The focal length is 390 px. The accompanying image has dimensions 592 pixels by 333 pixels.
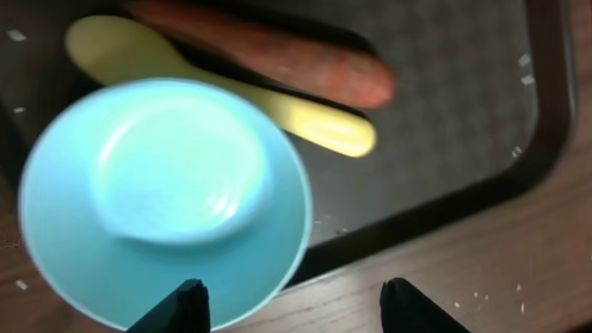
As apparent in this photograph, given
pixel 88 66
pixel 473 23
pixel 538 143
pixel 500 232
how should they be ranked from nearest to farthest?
pixel 88 66, pixel 473 23, pixel 538 143, pixel 500 232

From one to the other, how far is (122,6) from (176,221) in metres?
0.112

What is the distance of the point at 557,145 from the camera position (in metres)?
0.231

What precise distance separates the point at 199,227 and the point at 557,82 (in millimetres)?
220

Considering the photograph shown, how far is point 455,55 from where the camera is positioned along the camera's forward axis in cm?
21.3

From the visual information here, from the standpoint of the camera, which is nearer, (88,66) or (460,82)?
(88,66)

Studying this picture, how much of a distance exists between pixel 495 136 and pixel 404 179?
61 millimetres

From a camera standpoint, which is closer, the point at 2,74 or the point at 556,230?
the point at 2,74

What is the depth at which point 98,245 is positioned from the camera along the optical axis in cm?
19.3

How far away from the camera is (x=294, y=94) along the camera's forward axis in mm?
204

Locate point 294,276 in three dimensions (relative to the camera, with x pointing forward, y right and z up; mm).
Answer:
(233, -1, -66)

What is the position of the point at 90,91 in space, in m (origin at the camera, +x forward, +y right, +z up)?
(0.188, -0.101, 0.037)

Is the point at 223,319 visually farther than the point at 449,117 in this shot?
No

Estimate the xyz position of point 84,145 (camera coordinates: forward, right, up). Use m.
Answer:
(0.177, -0.098, 0.010)

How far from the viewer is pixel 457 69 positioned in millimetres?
216

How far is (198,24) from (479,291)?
9.65 inches

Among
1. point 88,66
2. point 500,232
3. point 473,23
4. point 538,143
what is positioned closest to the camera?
point 88,66

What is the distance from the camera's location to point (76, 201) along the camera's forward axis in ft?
0.602

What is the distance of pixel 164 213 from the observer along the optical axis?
21.1cm

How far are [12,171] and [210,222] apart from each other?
10.1cm

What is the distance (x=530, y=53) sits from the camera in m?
0.220

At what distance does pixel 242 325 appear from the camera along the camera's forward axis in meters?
0.244

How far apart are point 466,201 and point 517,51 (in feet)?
0.298
